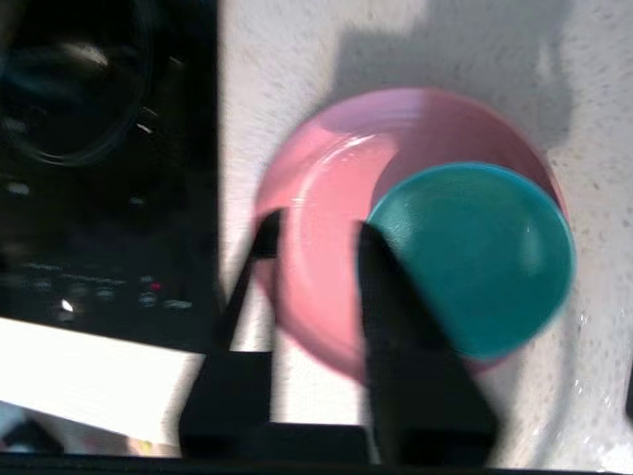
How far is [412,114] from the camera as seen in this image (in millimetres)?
277

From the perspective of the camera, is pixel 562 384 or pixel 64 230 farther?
pixel 64 230

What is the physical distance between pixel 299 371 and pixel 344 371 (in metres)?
0.052

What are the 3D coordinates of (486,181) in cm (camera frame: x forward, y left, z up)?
(25.0, -9.5, 3.2)

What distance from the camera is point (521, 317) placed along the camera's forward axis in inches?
9.89

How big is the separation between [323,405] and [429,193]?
0.187 m

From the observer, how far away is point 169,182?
335 mm

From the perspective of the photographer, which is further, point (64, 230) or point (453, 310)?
point (64, 230)

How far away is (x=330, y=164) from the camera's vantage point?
0.982ft

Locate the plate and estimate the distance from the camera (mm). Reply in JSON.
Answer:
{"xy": [328, 172], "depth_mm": 301}

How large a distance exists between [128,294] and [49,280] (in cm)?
8.9

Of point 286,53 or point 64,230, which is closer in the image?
point 286,53

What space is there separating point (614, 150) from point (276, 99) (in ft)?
0.691

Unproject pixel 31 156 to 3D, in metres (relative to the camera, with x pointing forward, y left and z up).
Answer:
(0.360, 0.256, 0.073)

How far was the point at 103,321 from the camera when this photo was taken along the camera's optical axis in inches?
14.93

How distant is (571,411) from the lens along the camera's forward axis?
292 millimetres

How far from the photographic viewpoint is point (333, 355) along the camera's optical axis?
0.311 m

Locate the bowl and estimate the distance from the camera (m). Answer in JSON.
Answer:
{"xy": [473, 256], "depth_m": 0.271}

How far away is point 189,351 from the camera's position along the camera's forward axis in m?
0.363
